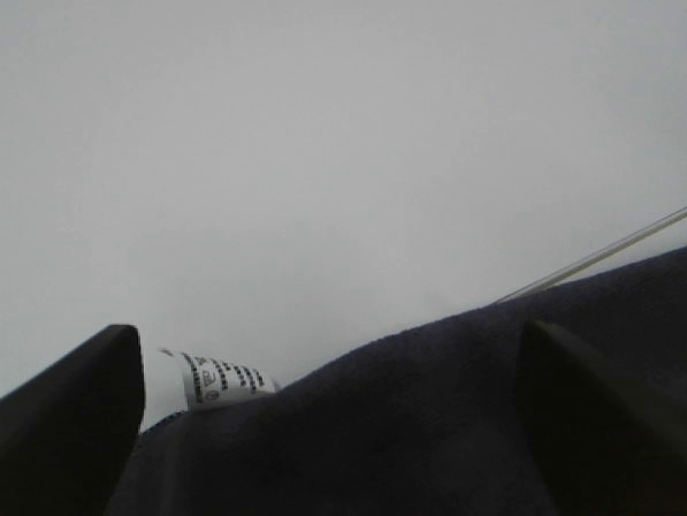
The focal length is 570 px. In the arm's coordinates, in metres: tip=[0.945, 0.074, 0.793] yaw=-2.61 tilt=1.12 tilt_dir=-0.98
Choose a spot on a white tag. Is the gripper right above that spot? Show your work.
White tag: at (235, 386)
Spot straight below the gripper: (348, 479)
Error right in the image ~ -0.036 m
Error up in the image ~ 0.027 m
Image right, in the arm's axes = (cos(yaw), sin(yaw)) = (cos(-2.61), sin(-2.61)) = (-0.862, -0.507)
Image up, in the arm's axes = (-sin(yaw), cos(yaw)) = (0.507, -0.862)
Move = error right * image right + error up * image up = -0.036 * (-0.862, -0.507) + 0.027 * (0.507, -0.862) = (0.045, -0.005) m
Goal = tip + move = (0.945, 0.074) + (0.045, -0.005) = (0.990, 0.069) m
Length of the move = sqrt(0.045**2 + (-0.005)**2) = 0.045 m
Lined up (within 0.02 m)? 0.045 >= 0.02, so no
